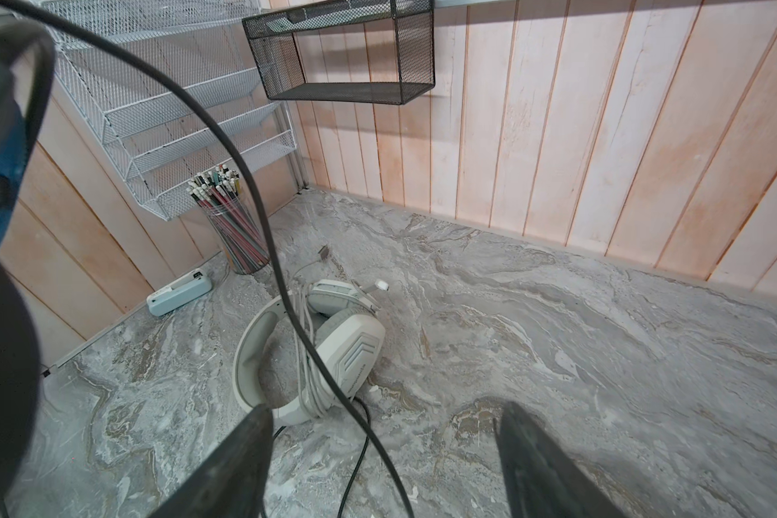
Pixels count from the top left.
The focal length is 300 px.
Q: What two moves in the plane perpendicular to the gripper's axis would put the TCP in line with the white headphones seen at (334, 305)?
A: left 62 millimetres, down 159 millimetres
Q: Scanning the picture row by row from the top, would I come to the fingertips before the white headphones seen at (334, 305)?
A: no
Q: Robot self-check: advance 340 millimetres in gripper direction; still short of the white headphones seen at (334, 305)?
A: no
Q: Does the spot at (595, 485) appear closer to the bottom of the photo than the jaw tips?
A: yes
